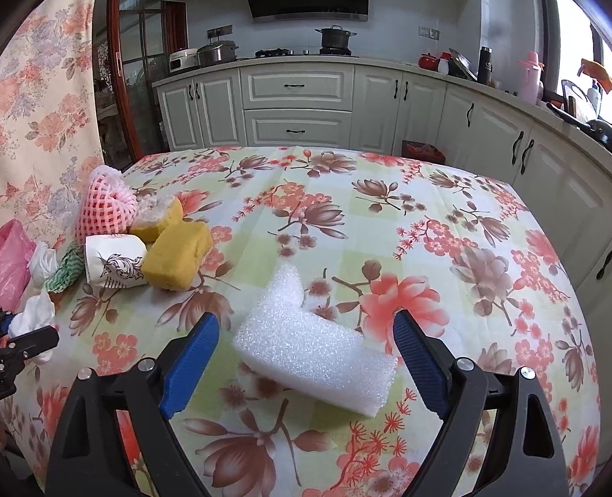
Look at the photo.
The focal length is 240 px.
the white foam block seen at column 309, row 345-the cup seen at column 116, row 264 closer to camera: The white foam block.
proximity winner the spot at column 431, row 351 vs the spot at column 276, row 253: The spot at column 431, row 351.
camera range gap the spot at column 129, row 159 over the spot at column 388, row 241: 137.7 cm.
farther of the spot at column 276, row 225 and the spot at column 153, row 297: The spot at column 276, row 225.
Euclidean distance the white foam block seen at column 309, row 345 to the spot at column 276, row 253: 10.9 cm.
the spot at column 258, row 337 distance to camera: 13.2 cm.
